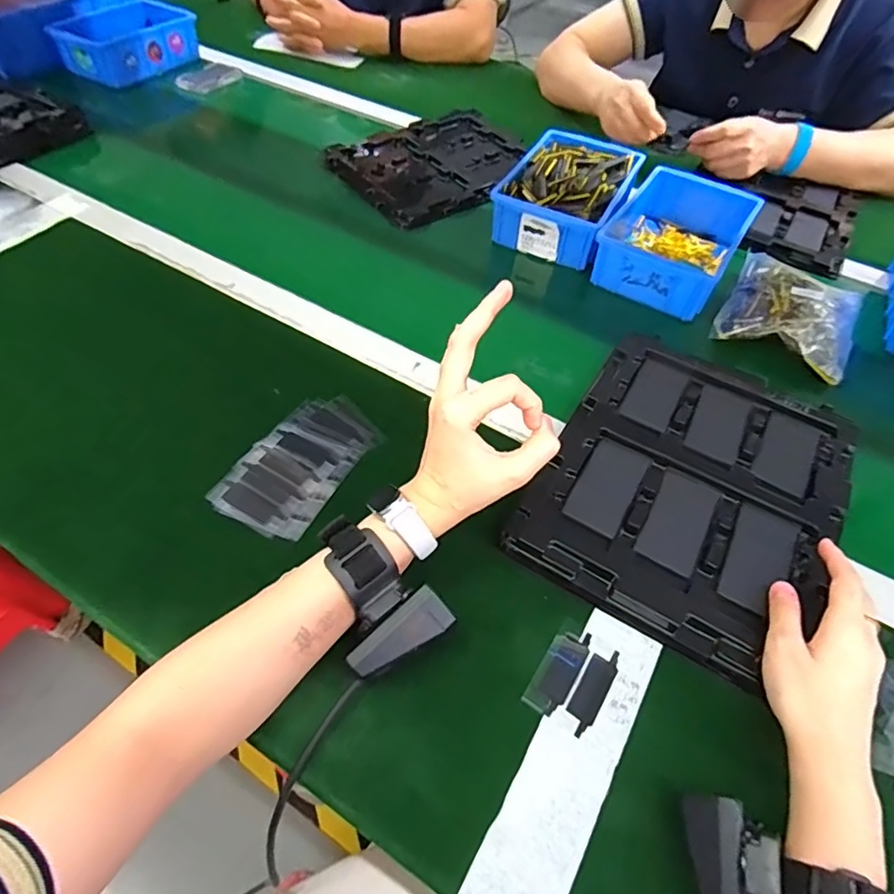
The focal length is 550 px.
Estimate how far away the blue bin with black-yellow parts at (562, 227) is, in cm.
71.0
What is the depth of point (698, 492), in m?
0.444
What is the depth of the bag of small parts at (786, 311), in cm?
59.7
